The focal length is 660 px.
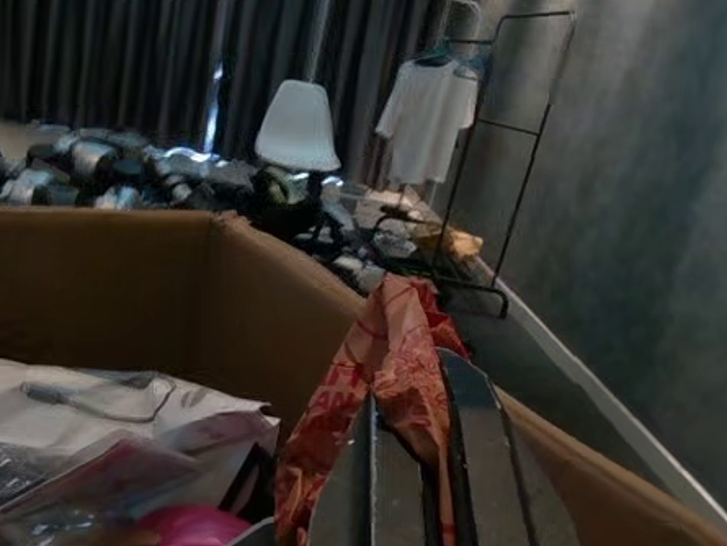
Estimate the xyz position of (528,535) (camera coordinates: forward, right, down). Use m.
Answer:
(0.069, 0.018, 0.028)

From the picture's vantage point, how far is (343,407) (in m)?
0.123

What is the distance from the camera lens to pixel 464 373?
3.47 inches

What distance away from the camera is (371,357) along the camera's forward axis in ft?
0.401

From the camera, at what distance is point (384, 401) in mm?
85

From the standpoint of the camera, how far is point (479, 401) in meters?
0.084

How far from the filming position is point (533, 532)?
70mm

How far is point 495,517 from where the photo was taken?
7.1 cm

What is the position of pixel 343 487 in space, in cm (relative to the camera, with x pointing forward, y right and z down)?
(7.6, -0.2, 2.5)

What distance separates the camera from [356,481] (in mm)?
77

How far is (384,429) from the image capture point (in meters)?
0.082
